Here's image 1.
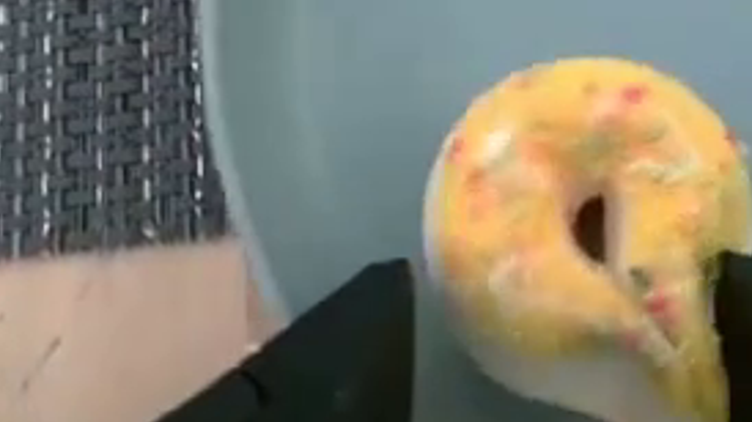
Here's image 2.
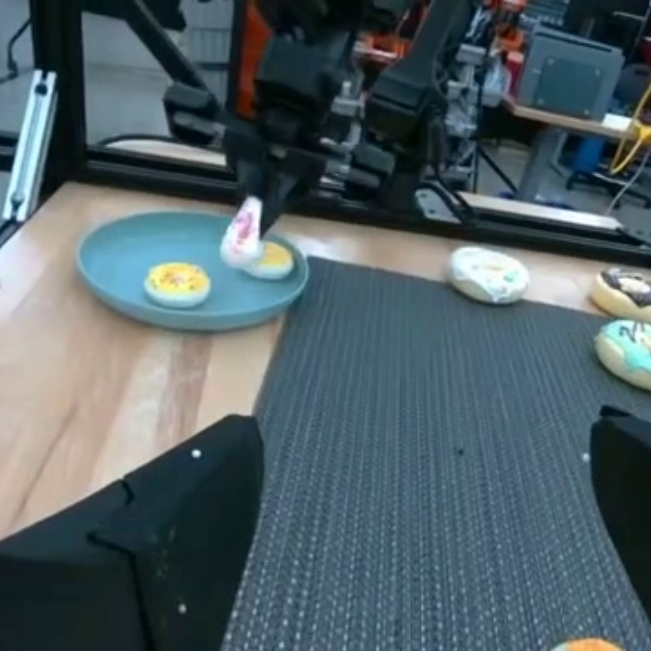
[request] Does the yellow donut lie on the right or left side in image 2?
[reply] left
